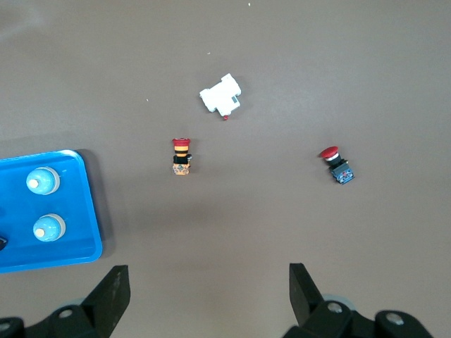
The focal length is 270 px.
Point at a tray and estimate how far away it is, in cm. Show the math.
Pixel: (22, 207)
Edges: (38, 154), (52, 266)
Size in the image = sqrt((52 - 38)^2 + (266 - 154)^2) = 113 px
Physical size: about 26.4 cm
Depth = focal length * physical size / size in the image = 270 * 26.4 / 113 = 63.1 cm
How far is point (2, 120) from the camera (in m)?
0.620
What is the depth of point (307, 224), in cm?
61.7
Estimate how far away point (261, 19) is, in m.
0.562
